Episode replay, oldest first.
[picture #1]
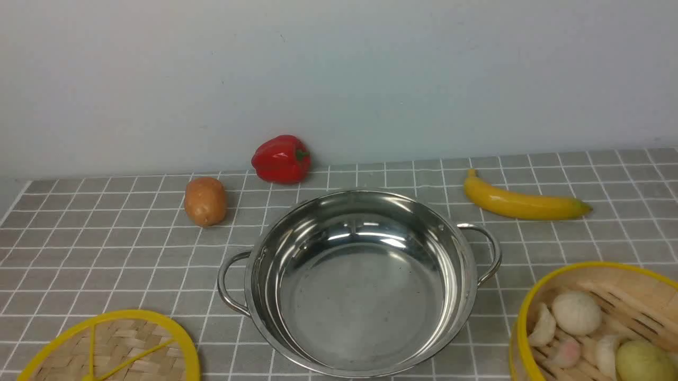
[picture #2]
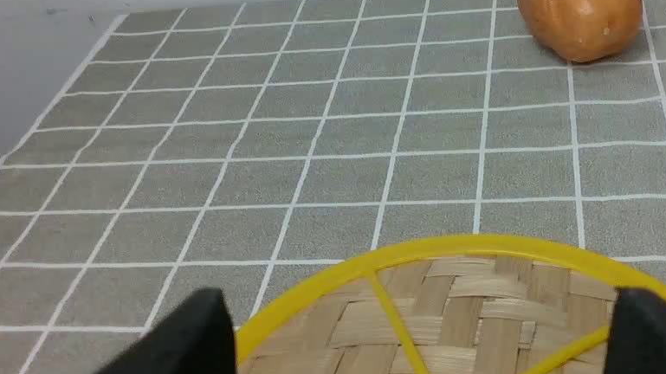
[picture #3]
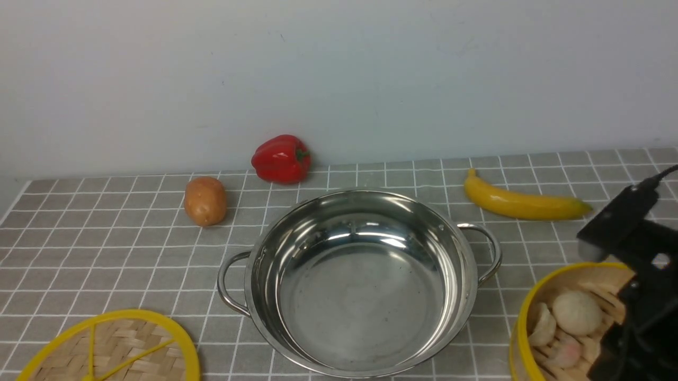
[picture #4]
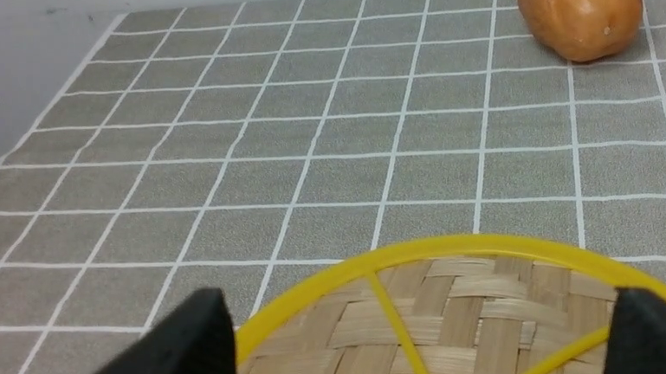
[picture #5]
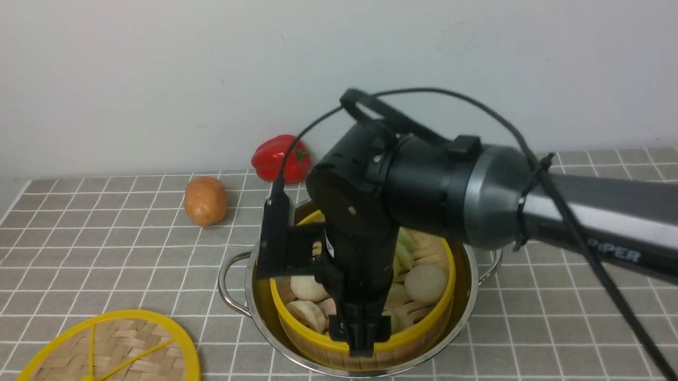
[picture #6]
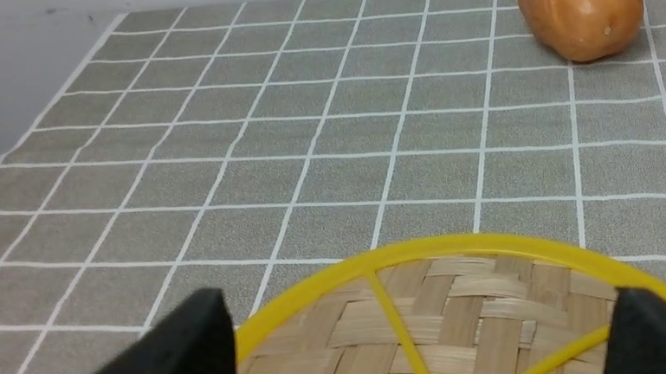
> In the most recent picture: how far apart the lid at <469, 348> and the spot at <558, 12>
25 centimeters
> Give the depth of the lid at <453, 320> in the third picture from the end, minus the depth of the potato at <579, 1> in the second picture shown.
-15 centimeters
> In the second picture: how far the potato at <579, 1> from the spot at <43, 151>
34 centimeters
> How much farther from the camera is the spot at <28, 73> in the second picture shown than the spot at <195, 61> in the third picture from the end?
17 centimeters
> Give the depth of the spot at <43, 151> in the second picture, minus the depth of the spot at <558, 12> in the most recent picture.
8 centimeters
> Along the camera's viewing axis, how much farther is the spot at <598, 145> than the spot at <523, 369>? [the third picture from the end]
15 centimeters
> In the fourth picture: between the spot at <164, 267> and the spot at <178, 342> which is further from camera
the spot at <164, 267>
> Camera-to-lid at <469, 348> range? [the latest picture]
26 centimeters
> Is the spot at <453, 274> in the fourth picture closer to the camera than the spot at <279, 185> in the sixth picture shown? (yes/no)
yes
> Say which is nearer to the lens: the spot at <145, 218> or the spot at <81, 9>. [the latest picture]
the spot at <145, 218>
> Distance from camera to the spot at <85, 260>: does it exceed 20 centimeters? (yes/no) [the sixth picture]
yes
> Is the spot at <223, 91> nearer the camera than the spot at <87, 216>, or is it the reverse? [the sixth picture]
the spot at <87, 216>
